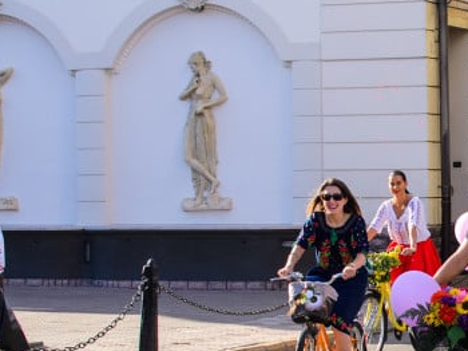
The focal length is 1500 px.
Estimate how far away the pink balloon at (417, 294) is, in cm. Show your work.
Endpoints: (430, 274), (395, 316)
Real span ≈ 26.4 cm
Span in the image = √((430 − 395)² + (316 − 274)²) = 55 px
Distance from the camera = focal length × real span / span in the image = 1500 × 26.4 / 55 = 720.0 cm
